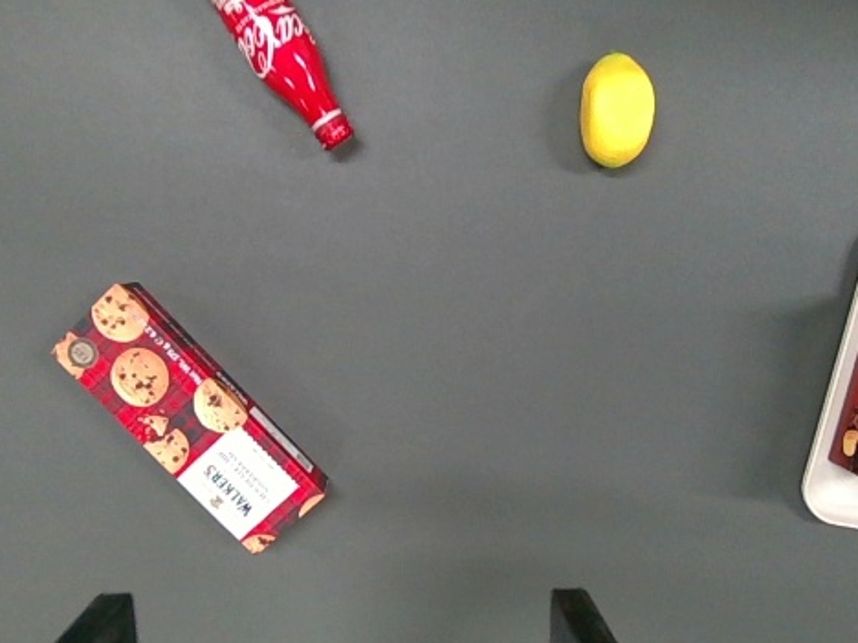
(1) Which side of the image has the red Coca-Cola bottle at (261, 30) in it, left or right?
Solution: left
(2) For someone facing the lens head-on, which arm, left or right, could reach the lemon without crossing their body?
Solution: left
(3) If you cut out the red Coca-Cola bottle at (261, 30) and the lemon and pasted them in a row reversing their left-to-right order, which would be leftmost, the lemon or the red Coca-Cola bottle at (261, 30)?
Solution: the lemon
